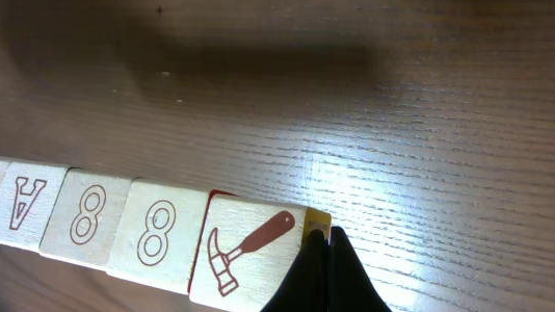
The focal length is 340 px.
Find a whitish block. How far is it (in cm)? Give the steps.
Pixel: (77, 242)
Opposite edges: (71, 262), (98, 174)
Span in the image = √((98 - 71)² + (262 - 174)²) = 92 px
True span ≈ 3.1 cm
Depth = focal length · true span / span in the image = 340 · 3.1 / 92 = 11.5 cm
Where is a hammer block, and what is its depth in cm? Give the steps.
Pixel: (22, 206)
Opposite edges: (8, 244), (38, 163)
Span in the image = √((38 - 8)² + (244 - 163)²) = 86 px
True span ≈ 3.1 cm
Depth = focal length · true span / span in the image = 340 · 3.1 / 86 = 12.3 cm
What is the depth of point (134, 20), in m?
0.194
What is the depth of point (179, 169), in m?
0.212
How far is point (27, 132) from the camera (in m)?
0.247
